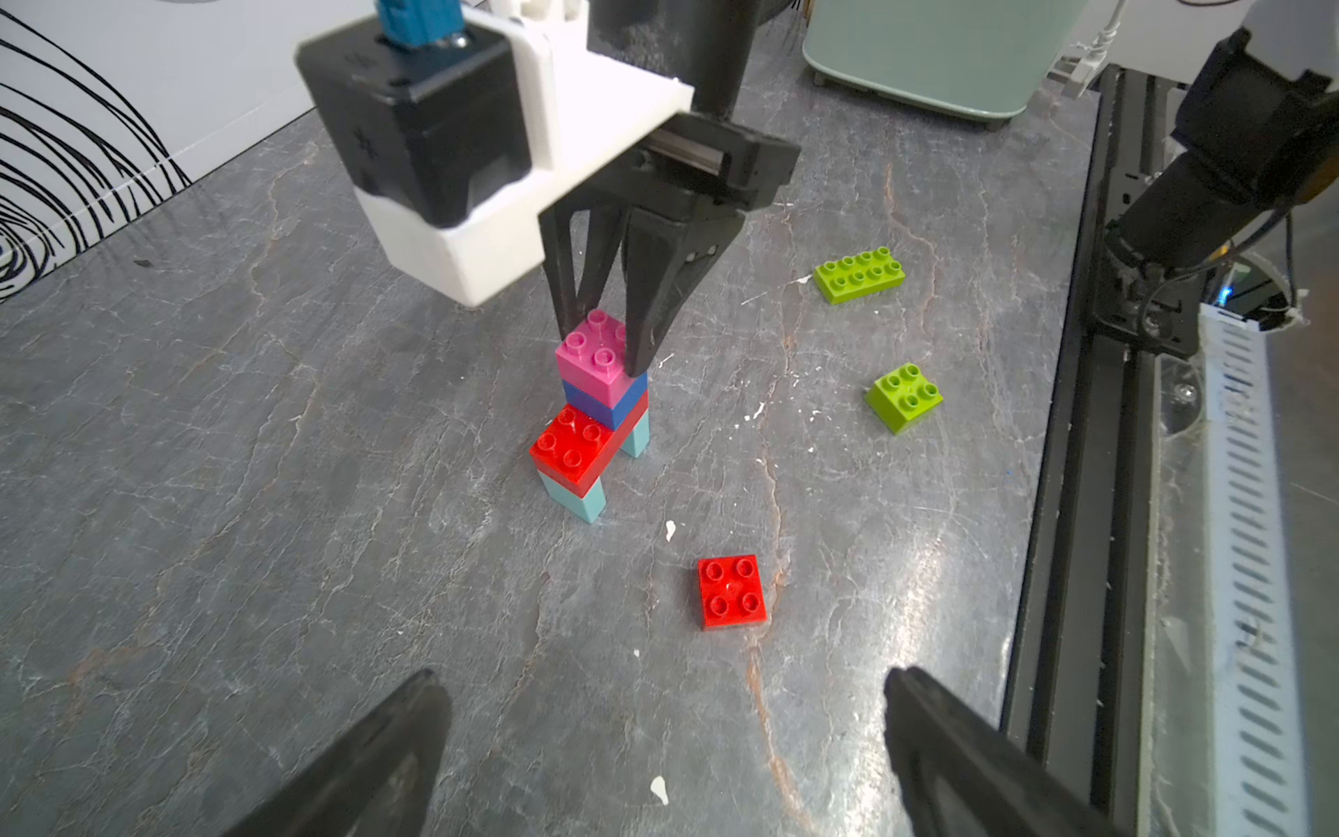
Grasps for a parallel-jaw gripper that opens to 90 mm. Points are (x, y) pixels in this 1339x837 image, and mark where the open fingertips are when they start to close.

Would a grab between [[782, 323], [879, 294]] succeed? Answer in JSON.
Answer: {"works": false, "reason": "slips"}

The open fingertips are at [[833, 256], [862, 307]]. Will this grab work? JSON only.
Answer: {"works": true}

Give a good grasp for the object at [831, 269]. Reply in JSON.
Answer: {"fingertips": [[842, 255], [875, 303]]}

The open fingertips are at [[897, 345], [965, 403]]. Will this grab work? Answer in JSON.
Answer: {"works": false, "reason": "misses"}

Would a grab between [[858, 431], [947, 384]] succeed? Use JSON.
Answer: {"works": true}

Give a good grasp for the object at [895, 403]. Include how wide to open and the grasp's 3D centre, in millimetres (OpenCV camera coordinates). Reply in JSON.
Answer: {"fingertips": [[864, 372], [935, 434]], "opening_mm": 58, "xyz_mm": [157, -12, 314]}

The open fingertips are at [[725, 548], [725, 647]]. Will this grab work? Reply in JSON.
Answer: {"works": true}

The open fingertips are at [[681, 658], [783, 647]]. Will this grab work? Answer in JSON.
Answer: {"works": false, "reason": "slips"}

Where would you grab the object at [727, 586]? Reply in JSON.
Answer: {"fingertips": [[678, 596], [776, 591]]}

